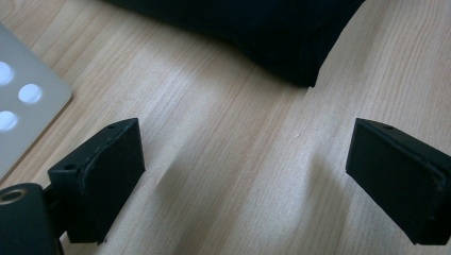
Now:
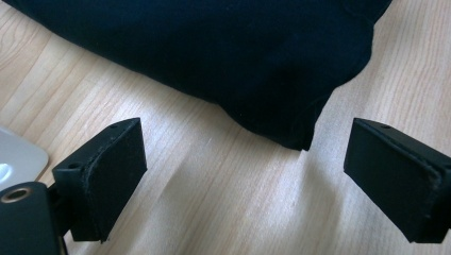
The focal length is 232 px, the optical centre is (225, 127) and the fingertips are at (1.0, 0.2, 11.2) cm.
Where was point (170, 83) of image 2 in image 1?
[189, 22]
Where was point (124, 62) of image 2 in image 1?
[148, 8]
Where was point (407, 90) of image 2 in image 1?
[408, 42]
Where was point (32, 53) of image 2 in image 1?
[54, 6]
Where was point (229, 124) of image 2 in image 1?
[241, 66]
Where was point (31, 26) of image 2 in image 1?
out of view
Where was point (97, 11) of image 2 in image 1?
out of view
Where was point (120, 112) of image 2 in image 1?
[137, 57]
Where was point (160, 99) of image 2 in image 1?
[174, 46]
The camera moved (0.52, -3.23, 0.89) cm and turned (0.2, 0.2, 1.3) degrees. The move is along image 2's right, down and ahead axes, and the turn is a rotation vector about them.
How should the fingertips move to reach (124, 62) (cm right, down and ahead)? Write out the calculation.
Same point in image 1: (148, 8)
Lens distortion: small
Corrected for the turn = (148, 8) rotated by (-0.2, -0.2, -1.3) degrees = (145, 11)
Parallax in y = 11 - 62 = -51 px
Pixels from centre = 11 - 127 = -116 px
Depth = (focal length · move down - pixels from centre · move ahead) / parallax = (232 · (-3.23) - (-116) · 0.89) / (-51) = (-749.36 - (-103.24)) / (-51) = -646.12 / (-51) = 12.7 cm
Right of the camera = (x - centre x) · depth / focal length = (124 - 225) · 12.7 / 232 = -5.5 cm
Down from the camera = (y - centre y) · depth / focal length = (62 - 127) · 12.7 / 232 = -3.6 cm
From the fingertips = (right, down, depth) - fingertips = (-5.5, -3.6, 12.7) - (1.0, 0.2, 11.2) = (-6.5, -3.8, 1.5) cm
Is that point where the fingertips would close? no
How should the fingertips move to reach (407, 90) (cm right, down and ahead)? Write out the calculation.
Same point in image 1: (408, 42)
Lens distortion: small
Corrected for the turn = (408, 42) rotated by (-0.2, -0.2, -1.3) degrees = (404, 39)
Parallax in y = 39 - 90 = -51 px
Pixels from centre = 39 - 127 = -88 px
Depth = (focal length · move down - pixels from centre · move ahead) / parallax = (232 · (-3.23) - (-88) · 0.89) / (-51) = (-749.36 - (-78.32)) / (-51) = -671.04 / (-51) = 13.2 cm
Right of the camera = (x - centre x) · depth / focal length = (407 - 225) · 13.2 / 232 = 10.4 cm
Down from the camera = (y - centre y) · depth / focal length = (90 - 127) · 13.2 / 232 = -2.1 cm
From the fingertips = (right, down, depth) - fingertips = (10.4, -2.1, 13.2) - (1.0, 0.2, 11.2) = (9.4, -2.3, 2.0) cm
Is that point where the fingertips would close? no
